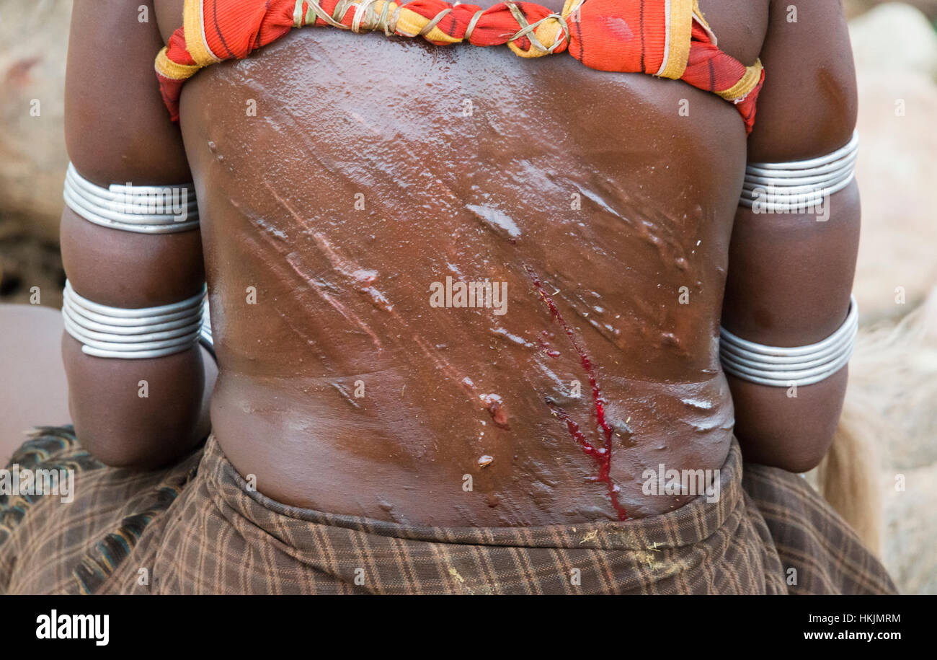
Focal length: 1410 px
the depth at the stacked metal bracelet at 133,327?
It's about 33.6in away.
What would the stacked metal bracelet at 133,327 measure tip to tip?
Somewhere around 3.2in.
